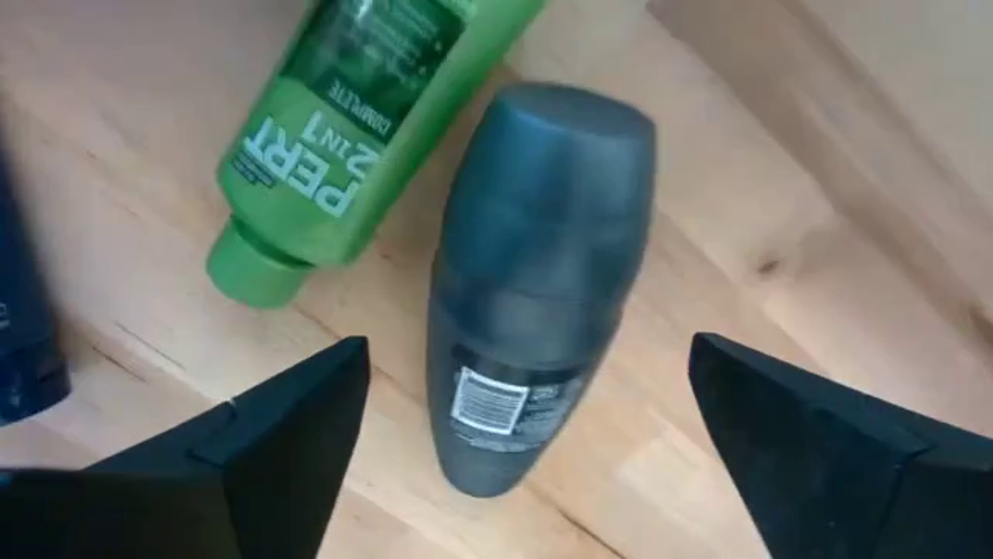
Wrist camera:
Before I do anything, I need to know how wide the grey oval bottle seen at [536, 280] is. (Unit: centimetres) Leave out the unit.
4.5
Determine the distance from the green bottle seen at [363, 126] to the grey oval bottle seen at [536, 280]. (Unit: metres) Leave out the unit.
0.046
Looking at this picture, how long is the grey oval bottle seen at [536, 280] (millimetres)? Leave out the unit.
113
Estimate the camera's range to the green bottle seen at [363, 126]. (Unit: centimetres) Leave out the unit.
9.9
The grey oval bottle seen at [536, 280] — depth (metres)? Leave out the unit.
0.106
